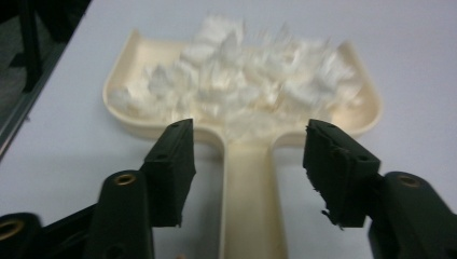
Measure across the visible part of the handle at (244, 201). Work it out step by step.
Physical span ≈ 2.9 cm
Edge pixels: (223, 201), (278, 201)
Apparent span = 278 - 223 = 55 px
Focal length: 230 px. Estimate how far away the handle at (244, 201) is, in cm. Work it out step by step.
Depth = focal length × physical span / apparent span = 230 × 2.9 / 55 = 12.1 cm
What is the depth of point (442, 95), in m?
0.184
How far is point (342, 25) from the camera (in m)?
0.240
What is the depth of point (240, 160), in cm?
13.9
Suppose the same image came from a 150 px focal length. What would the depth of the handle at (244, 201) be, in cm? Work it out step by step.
Depth = focal length × physical span / apparent span = 150 × 2.9 / 55 = 7.9 cm
